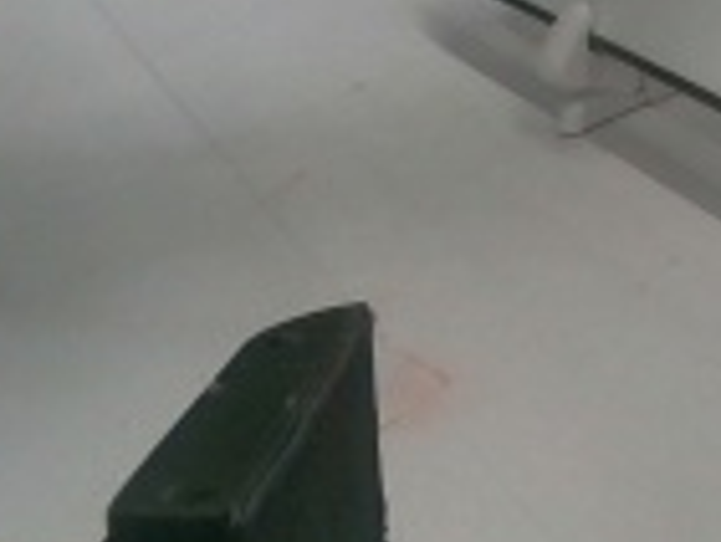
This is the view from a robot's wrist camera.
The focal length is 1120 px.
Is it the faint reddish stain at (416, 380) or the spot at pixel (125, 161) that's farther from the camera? The spot at pixel (125, 161), I'd say.
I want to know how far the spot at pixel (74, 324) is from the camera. Around 30.1 cm.
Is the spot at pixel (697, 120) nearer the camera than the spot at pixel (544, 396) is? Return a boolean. false
